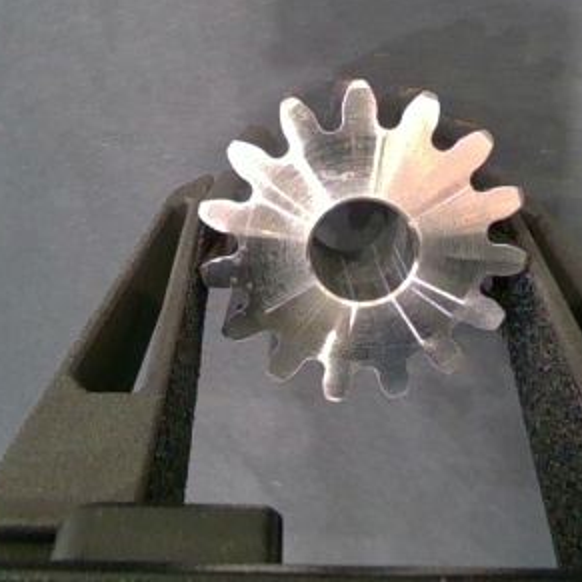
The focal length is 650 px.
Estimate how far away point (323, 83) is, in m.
0.138
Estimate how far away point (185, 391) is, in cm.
8.6
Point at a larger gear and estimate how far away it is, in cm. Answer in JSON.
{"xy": [363, 261], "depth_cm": 12.5}
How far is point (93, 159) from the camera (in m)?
0.152
